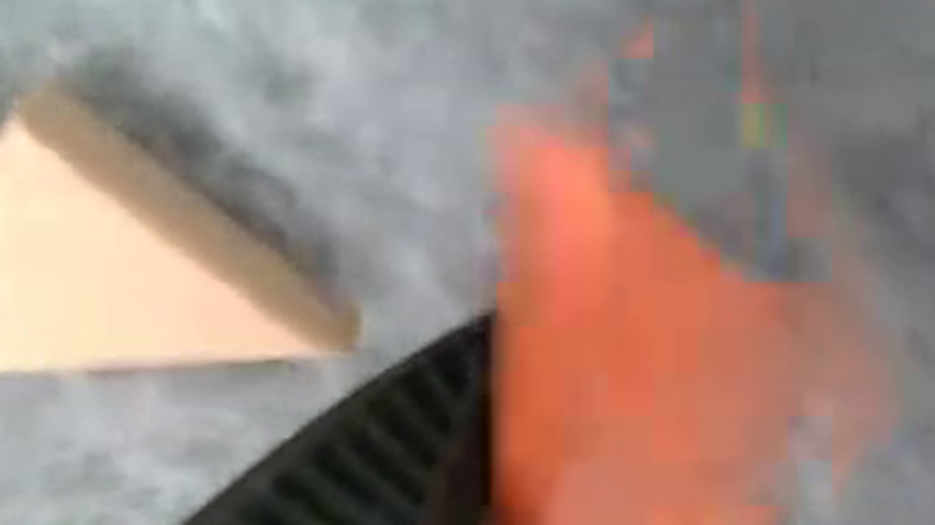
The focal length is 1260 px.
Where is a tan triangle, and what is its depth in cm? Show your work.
Position in the image: (65, 258)
Edges: (69, 95), (83, 368)
Size in the image = √((83 − 69)² + (368 − 95)²) = 273 px
True size ≈ 2.5 cm
Depth = focal length × true size / size in the image = 1260 × 2.5 / 273 = 11.5 cm
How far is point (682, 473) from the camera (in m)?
0.119
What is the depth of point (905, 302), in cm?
11.9
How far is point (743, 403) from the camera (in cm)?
12.2
